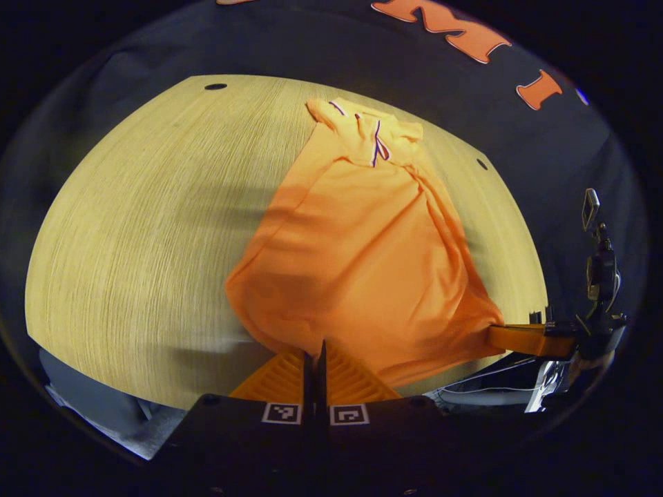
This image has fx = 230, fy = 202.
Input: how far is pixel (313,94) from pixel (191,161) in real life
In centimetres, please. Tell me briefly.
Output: About 40.0cm, straight-line.
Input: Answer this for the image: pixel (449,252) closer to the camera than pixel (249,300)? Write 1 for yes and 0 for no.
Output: 0
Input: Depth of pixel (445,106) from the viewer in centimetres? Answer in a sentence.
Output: Its depth is about 51.7cm.
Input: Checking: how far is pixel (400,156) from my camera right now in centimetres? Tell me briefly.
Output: Estimated at 36.5cm.
